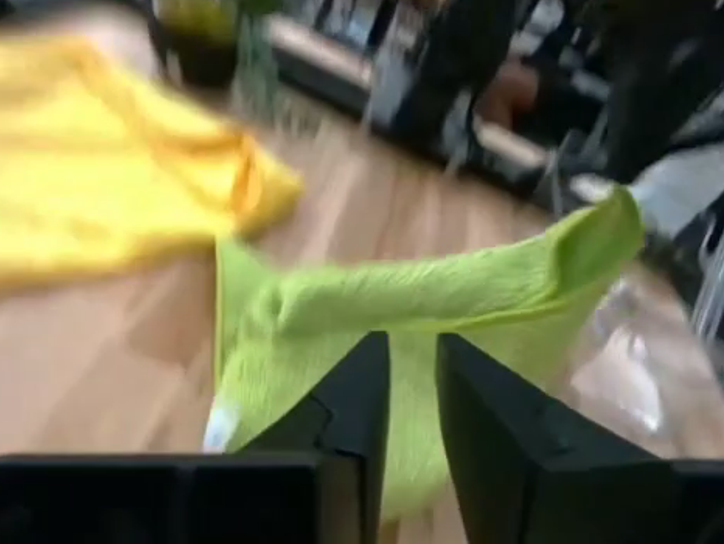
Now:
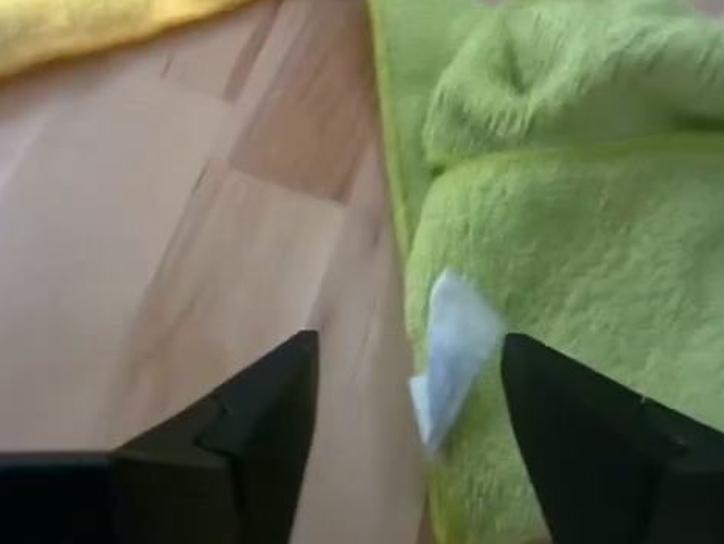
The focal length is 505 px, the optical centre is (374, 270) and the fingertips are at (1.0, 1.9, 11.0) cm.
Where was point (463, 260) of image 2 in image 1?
[238, 388]
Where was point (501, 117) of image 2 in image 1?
[266, 325]
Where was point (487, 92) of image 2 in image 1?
[262, 314]
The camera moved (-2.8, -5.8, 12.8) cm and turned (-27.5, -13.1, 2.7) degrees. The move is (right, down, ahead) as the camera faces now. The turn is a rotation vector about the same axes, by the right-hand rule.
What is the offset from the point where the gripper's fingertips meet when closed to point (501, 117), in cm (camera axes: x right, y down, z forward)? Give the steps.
Same point in image 1: (266, 325)
Lens distortion: small
With the camera's turn undone = (266, 325) rotated by (27.5, 13.1, -2.7) degrees = (379, 76)
Parallax in x = 379 - 501 = -122 px
Pixels from centre = 379 - 374 = 5 px
Depth = (focal length * move right - pixels from centre * move ahead) / parallax = (505 * (-2.8) - 5 * 12.8) / (-122) = (-1414 - 64) / (-122) = -1478 / (-122) = 12.1 cm
Right of the camera = (x - centre x) * depth / focal length = (501 - 374) * 12.1 / 505 = 3.0 cm
Down from the camera = (y - centre y) * depth / focal length = (117 - 270) * 12.1 / 505 = -3.7 cm
From the fingertips = (right, down, depth) - fingertips = (3.0, -3.7, 12.1) - (1.0, 1.9, 11.0) = (2.0, -5.6, 1.1) cm
Between the fingers? no
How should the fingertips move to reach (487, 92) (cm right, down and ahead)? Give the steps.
Same point in image 1: (262, 314)
Lens distortion: small
With the camera's turn undone = (262, 314) rotated by (27.5, 13.1, -2.7) degrees = (374, 65)
Parallax in x = 374 - 487 = -113 px
Pixels from centre = 374 - 374 = 0 px
Depth = (focal length * move right - pixels from centre * move ahead) / parallax = (505 * (-2.8) - 0 * 12.8) / (-113) = (-1414 - 0) / (-113) = -1414 / (-113) = 12.5 cm
Right of the camera = (x - centre x) * depth / focal length = (487 - 374) * 12.5 / 505 = 2.8 cm
Down from the camera = (y - centre y) * depth / focal length = (92 - 270) * 12.5 / 505 = -4.4 cm
From the fingertips = (right, down, depth) - fingertips = (2.8, -4.4, 12.5) - (1.0, 1.9, 11.0) = (1.8, -6.3, 1.5) cm
Between the fingers? no
